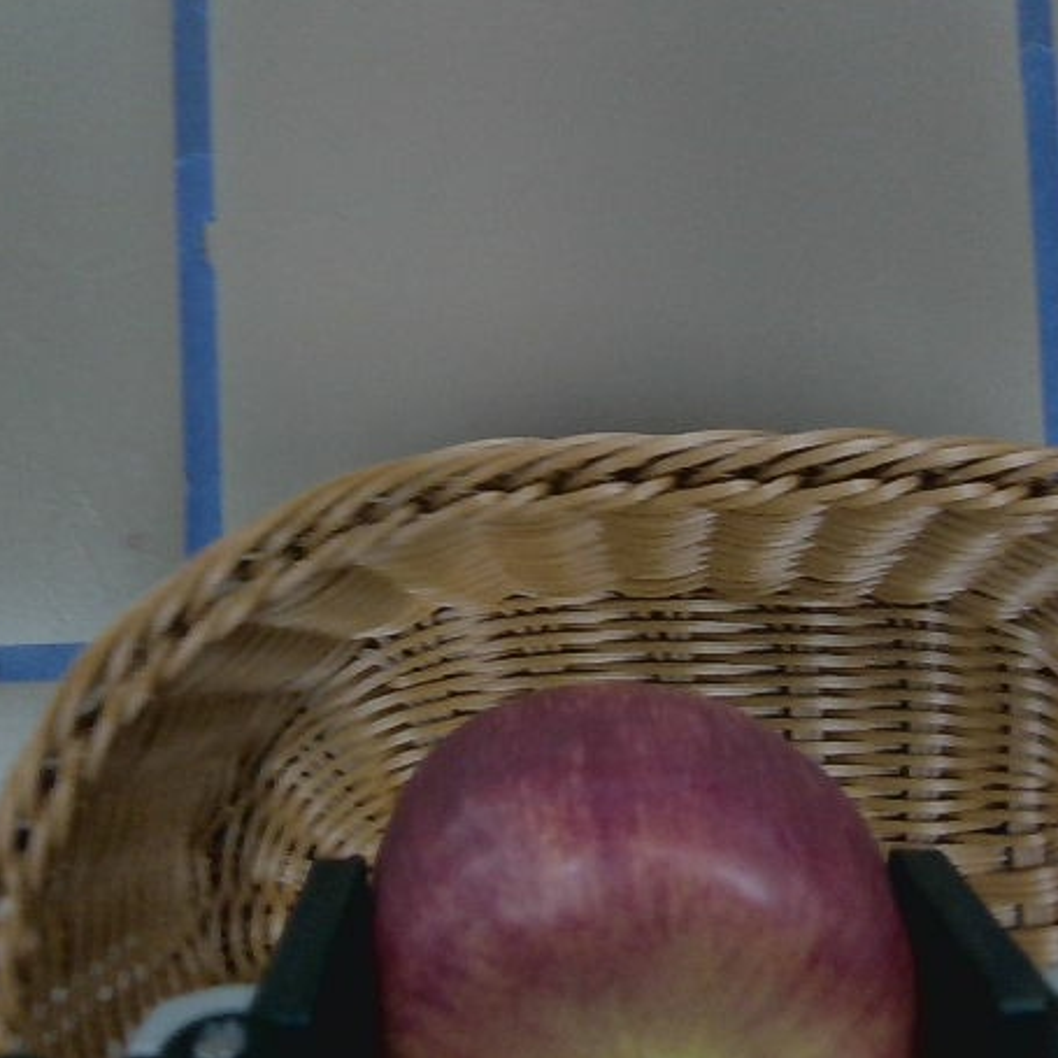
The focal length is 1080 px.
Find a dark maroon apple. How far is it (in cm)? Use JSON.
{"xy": [624, 880], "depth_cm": 13.1}
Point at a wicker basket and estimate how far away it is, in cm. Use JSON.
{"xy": [1021, 642], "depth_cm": 28.2}
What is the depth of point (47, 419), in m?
0.29
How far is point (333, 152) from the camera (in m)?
0.29
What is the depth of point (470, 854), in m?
0.14
